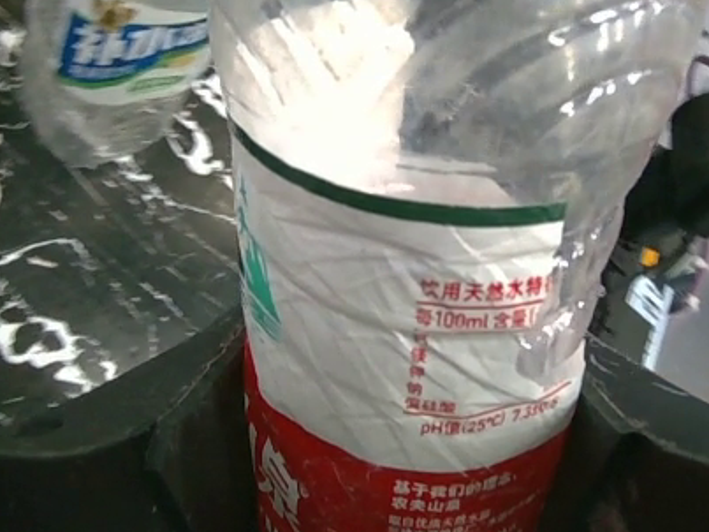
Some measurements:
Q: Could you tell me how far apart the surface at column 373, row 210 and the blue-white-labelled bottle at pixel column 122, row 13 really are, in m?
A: 0.200 m
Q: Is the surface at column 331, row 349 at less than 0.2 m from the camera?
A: yes
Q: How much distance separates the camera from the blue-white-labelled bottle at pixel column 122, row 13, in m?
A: 0.231 m
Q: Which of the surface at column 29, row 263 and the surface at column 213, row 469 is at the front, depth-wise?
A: the surface at column 213, row 469
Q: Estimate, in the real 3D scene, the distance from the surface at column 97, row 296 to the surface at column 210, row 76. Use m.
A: 0.144 m
